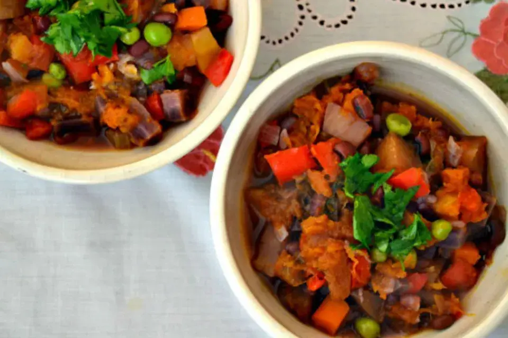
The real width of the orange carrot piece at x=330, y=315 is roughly 13 mm.
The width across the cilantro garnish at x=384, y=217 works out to 28 mm.
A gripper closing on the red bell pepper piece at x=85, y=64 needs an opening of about 12 mm.
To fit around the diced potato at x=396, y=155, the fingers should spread 17 mm.
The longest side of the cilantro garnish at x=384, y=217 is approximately 40 mm.
